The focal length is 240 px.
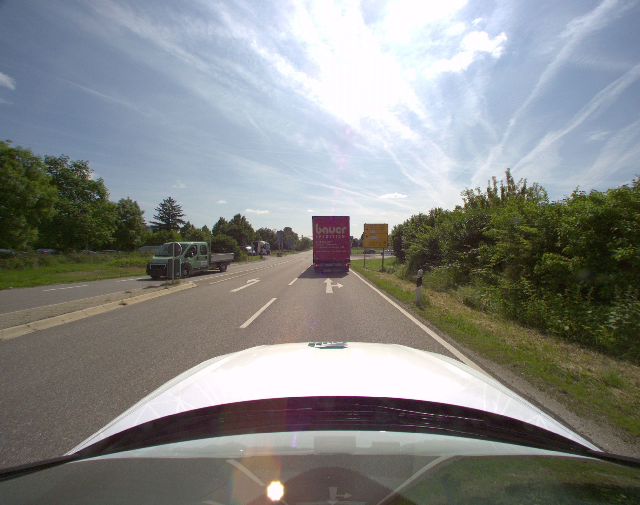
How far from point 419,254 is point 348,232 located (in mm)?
4605

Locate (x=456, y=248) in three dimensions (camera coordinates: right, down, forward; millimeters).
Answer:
(6475, -134, 11707)

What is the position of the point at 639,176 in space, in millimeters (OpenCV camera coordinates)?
(7282, -1697, 5543)

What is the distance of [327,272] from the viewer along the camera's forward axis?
16.6m

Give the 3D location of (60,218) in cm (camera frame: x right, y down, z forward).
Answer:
(-2135, -260, 1937)

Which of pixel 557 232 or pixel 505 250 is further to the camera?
pixel 505 250

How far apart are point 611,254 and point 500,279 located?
310 cm

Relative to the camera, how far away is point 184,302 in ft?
22.8

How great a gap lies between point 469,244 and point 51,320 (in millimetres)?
14452

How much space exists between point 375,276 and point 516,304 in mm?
7576

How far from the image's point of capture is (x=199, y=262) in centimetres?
1493

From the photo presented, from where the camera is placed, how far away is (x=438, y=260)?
13848mm

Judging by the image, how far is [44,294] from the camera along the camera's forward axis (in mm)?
8794

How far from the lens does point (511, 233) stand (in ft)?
26.2

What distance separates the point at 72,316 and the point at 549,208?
12956 mm

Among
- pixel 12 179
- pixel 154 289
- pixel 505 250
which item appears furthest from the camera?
pixel 12 179

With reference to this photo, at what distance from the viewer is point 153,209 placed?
7121cm

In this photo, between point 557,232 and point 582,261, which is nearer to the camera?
point 582,261

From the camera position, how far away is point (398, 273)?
17054mm

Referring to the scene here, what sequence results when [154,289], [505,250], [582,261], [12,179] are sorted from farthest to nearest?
1. [12,179]
2. [154,289]
3. [505,250]
4. [582,261]

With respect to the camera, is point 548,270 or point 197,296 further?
point 197,296

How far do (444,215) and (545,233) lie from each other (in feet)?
44.0

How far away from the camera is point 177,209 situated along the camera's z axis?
73.8 metres
